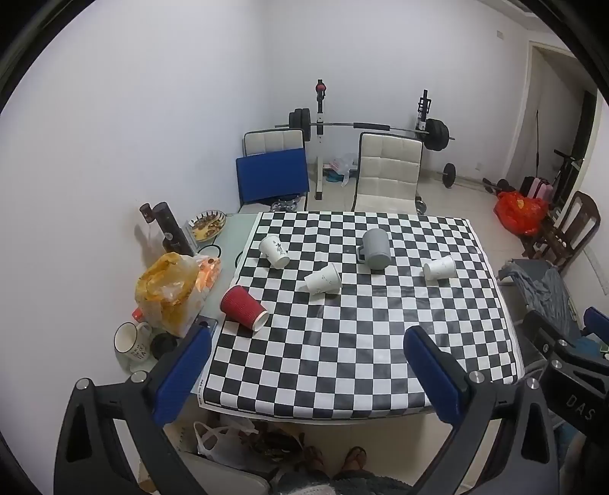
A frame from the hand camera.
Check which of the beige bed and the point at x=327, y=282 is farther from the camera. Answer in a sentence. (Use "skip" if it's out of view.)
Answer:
skip
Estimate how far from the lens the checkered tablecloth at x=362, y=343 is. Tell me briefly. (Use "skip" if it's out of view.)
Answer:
Maybe 22.0 inches.
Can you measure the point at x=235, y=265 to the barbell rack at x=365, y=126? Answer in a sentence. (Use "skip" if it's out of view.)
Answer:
I get 71.6 inches.
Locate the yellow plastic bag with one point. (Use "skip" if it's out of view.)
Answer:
x=168, y=293
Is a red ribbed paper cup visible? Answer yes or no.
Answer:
Yes
